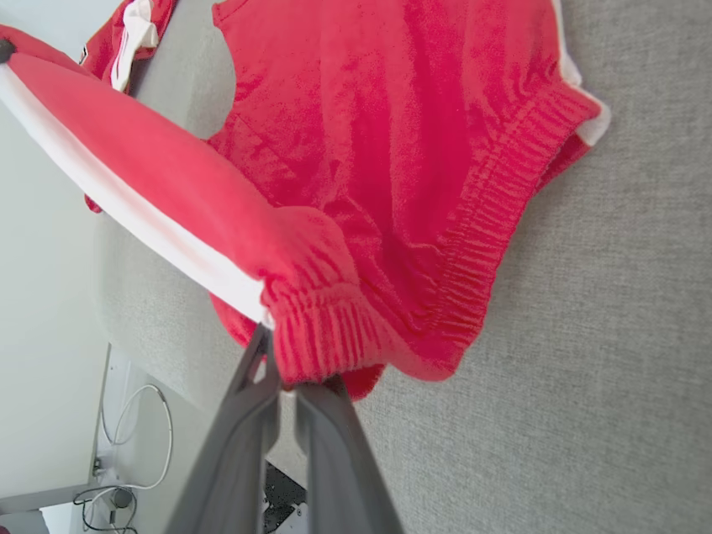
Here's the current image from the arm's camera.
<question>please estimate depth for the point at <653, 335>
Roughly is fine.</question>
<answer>About 13 centimetres.</answer>
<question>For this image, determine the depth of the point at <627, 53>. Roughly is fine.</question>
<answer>About 14 centimetres.</answer>
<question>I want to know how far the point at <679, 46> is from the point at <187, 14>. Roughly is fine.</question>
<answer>About 39 centimetres.</answer>
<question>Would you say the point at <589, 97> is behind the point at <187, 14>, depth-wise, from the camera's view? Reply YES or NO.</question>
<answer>NO.</answer>
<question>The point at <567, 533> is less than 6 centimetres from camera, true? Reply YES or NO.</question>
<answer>NO.</answer>
